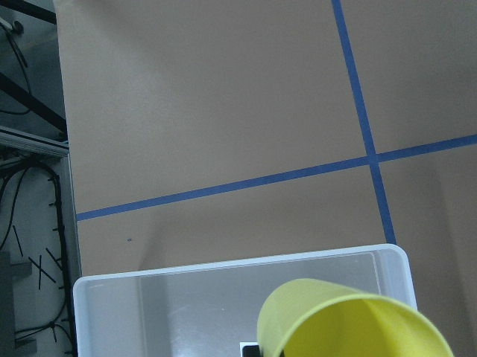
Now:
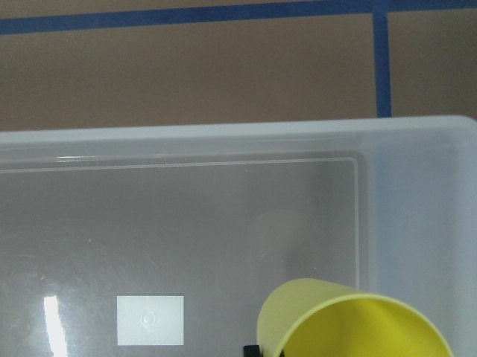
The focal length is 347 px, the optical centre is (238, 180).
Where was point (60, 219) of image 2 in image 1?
[207, 298]
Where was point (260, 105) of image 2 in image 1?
[309, 225]
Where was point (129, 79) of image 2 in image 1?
[237, 218]
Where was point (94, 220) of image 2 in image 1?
[224, 298]
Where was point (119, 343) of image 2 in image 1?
out of view
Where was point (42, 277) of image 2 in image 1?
[199, 332]
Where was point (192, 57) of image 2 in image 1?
[269, 203]
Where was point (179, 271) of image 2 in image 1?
hidden
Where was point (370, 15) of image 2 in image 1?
[368, 165]
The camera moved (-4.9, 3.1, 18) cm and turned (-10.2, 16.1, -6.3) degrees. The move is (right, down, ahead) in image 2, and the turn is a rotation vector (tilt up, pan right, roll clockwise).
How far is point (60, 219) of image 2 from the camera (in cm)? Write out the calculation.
Same point in image 1: (207, 298)
Lens distortion: small
Corrected for the turn = (207, 298) rotated by (10.2, -16.1, 6.3) degrees = (97, 228)
Shift in x = 97 - 60 = 37 px
Pixels from centre = 97 - 238 = -141 px
Depth = (focal length * move right - pixels from centre * move ahead) / shift = (347 * (-4.9) - (-141) * 18) / 37 = (-1700.3 - (-2538)) / 37 = 837.7 / 37 = 22.6 cm
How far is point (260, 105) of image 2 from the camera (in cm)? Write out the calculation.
Same point in image 1: (309, 225)
Lens distortion: small
Corrected for the turn = (309, 225) rotated by (10.2, -16.1, 6.3) degrees = (208, 164)
Shift in y = 164 - 105 = 59 px
Pixels from centre = 164 - 180 = -16 px
Depth = (focal length * move down - pixels from centre * move ahead) / shift = (347 * 3.1 - (-16) * 18) / 59 = (1075.7 - (-288)) / 59 = 1363.7 / 59 = 23.1 cm
